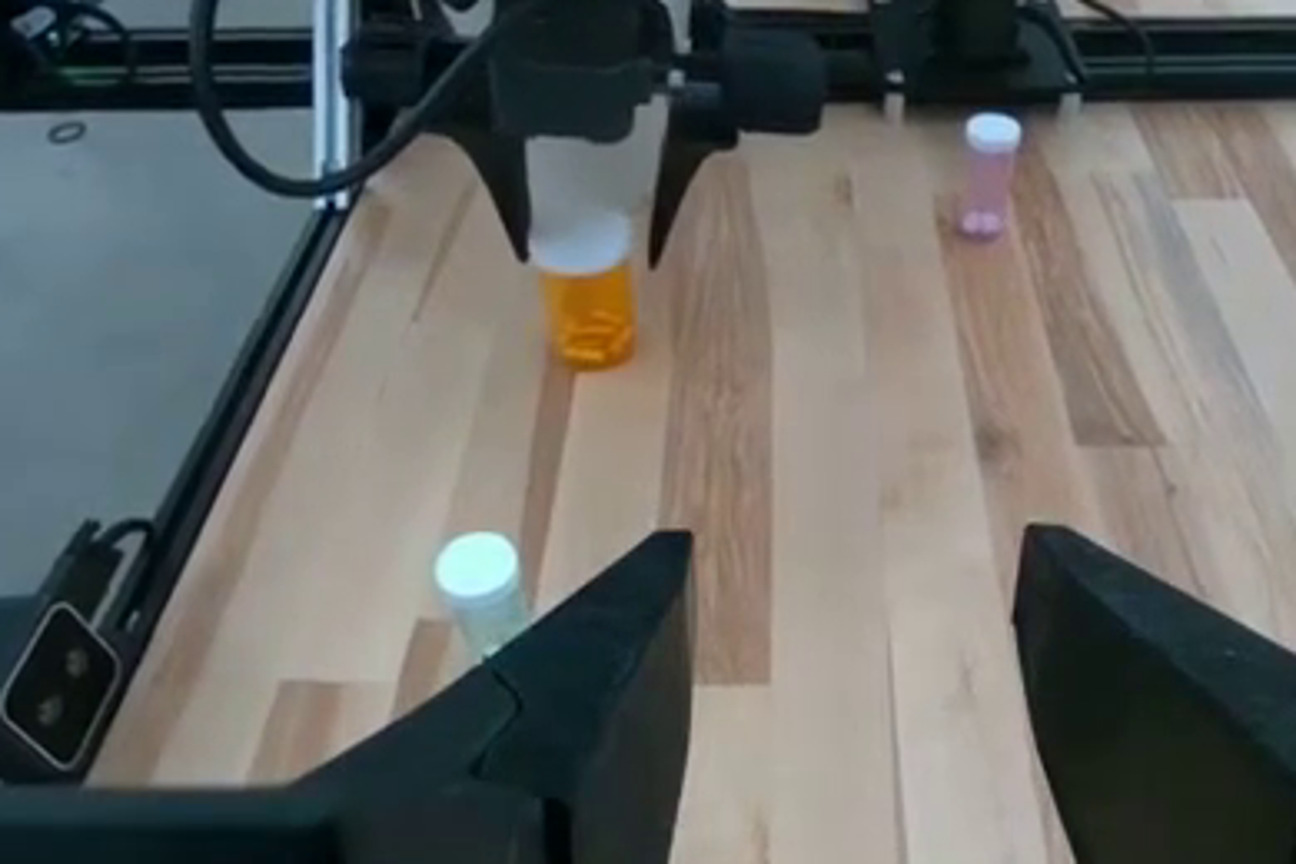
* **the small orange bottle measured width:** 1.5 inches
